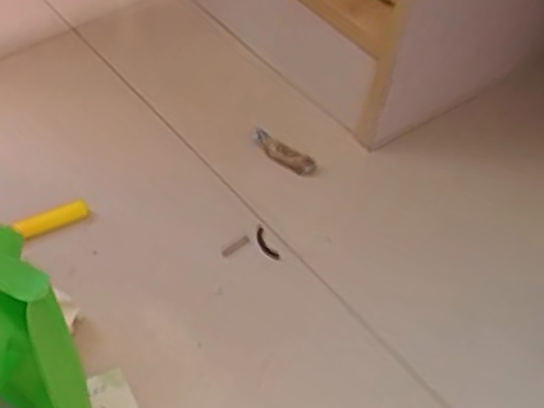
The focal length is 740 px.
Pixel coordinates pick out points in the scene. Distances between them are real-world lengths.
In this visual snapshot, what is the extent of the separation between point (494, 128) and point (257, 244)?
22.4 cm

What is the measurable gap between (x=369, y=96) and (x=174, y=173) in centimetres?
17.0

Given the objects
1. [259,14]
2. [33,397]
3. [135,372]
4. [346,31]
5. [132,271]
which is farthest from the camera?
[259,14]

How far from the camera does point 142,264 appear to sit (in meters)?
0.536

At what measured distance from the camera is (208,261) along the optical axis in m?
0.546

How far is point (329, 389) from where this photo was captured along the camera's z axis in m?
0.483

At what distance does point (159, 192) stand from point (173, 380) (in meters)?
0.172

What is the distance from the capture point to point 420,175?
2.120ft

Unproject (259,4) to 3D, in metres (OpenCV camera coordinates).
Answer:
(-0.014, -0.173, 0.679)

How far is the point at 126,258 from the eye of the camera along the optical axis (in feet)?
1.766

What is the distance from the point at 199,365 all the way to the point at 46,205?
0.617 ft

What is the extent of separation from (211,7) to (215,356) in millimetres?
386

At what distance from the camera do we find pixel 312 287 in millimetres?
544

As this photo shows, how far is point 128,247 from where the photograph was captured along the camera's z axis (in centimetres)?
54.5

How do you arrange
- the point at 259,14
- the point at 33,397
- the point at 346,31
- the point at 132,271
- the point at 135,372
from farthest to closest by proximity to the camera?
the point at 259,14
the point at 346,31
the point at 132,271
the point at 135,372
the point at 33,397

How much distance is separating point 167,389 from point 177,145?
0.767ft

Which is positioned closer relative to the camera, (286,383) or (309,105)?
(286,383)

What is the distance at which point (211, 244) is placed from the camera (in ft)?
1.822

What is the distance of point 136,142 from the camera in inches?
24.64

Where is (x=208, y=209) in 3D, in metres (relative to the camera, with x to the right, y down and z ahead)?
(-0.051, 0.004, 0.583)

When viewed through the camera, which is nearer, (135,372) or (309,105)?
(135,372)

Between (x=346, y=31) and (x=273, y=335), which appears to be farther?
(x=346, y=31)

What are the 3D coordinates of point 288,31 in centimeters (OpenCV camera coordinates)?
(1.2, -14.5, 66.2)
